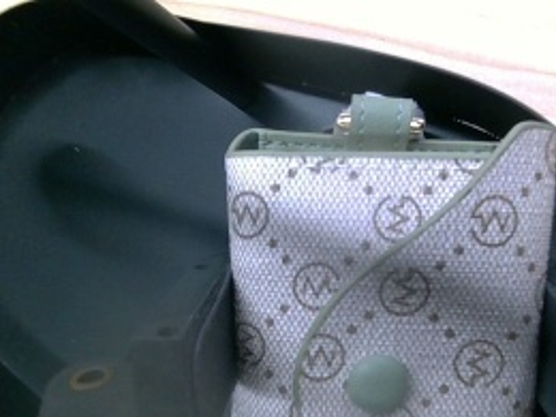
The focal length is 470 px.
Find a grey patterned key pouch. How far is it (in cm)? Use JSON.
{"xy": [392, 223], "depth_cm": 7.3}
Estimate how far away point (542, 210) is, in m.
0.073
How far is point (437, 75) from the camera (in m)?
0.107
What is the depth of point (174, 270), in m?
0.166
